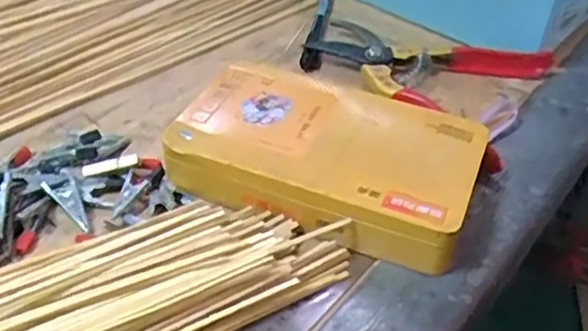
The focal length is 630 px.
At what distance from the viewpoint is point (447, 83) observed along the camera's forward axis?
498 millimetres

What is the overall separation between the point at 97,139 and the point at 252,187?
0.12 m

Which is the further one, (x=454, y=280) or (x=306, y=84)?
(x=306, y=84)

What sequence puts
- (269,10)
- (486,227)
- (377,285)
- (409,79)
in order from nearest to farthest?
(377,285) < (486,227) < (409,79) < (269,10)

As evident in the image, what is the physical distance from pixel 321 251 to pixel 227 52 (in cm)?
23.0

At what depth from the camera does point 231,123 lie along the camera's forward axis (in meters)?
0.39

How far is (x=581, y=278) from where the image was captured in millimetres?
1194

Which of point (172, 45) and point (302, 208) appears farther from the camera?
point (172, 45)

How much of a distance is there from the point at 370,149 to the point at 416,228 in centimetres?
6.6

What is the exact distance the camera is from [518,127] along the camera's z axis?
0.46 metres

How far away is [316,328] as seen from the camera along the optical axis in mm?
328

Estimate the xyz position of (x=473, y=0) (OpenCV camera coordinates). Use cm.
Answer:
(16.8, -15.4, 58.5)

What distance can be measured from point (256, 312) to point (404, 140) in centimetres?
14.1

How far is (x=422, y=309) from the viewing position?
34.1 cm

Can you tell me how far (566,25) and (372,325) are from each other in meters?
0.34

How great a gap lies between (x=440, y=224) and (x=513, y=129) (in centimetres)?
16.0

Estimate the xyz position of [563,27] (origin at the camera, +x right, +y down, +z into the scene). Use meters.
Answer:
(0.230, -0.118, 0.535)

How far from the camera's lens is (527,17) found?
0.57 m

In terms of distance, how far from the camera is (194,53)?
0.52 m

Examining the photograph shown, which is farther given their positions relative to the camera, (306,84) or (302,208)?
(306,84)

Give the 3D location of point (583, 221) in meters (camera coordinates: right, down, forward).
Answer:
(0.537, 0.104, 1.163)

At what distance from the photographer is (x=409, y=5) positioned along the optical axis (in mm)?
645

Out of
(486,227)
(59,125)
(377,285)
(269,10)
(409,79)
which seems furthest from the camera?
(269,10)
